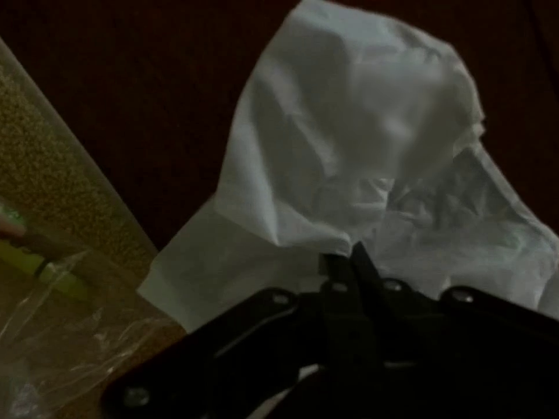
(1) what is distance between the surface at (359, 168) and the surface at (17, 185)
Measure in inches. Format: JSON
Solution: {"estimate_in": 5.2}
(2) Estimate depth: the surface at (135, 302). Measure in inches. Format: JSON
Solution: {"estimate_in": 7.1}
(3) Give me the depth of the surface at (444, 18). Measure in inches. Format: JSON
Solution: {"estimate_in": 6.4}
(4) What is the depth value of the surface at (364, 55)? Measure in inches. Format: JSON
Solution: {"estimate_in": 5.5}
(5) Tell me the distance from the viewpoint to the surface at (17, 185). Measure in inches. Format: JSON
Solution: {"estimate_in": 6.5}
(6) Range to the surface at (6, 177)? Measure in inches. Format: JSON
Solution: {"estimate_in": 6.5}
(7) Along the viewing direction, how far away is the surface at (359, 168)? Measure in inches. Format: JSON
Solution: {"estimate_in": 5.8}
